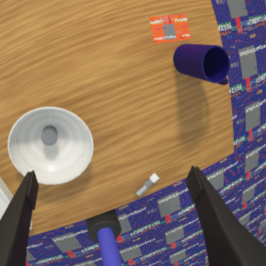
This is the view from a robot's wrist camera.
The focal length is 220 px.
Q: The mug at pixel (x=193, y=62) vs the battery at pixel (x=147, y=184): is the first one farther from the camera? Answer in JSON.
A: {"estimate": false}
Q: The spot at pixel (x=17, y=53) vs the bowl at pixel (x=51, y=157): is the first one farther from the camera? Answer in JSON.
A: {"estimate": false}
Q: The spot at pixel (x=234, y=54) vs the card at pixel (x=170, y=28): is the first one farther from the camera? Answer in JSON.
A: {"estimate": true}
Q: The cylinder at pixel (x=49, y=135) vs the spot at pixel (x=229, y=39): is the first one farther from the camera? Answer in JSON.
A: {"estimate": false}
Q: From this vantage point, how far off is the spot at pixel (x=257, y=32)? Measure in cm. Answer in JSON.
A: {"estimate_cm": 120.8}
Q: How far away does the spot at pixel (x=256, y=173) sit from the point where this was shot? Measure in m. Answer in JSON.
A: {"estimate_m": 1.716}
